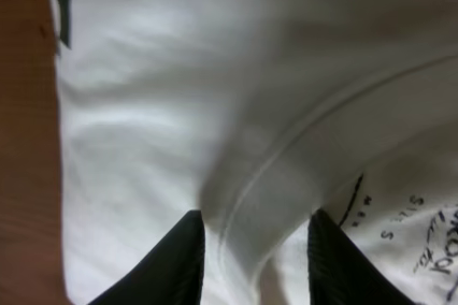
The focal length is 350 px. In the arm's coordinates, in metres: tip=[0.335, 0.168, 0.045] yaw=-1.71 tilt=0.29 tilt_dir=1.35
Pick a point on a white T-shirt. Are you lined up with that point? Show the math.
White T-shirt: at (306, 58)
Spot straight below the gripper: (265, 216)
Error right in the image ~ 0.007 m
Error up in the image ~ 0.044 m
Image right, in the arm's axes = (cos(yaw), sin(yaw)) = (cos(-1.71), sin(-1.71)) = (-0.139, -0.990)
Image up, in the arm's axes = (-sin(yaw), cos(yaw)) = (0.990, -0.139)
Move = error right * image right + error up * image up = 0.007 * (-0.139, -0.990) + 0.044 * (0.990, -0.139) = (0.043, -0.013) m
New position = tip + move = (0.335, 0.168) + (0.043, -0.013) = (0.378, 0.155) m
Length of the move = sqrt(0.043**2 + (-0.013)**2) = 0.045 m
Lined up (within 0.02 m)? 0.045 >= 0.02, so no
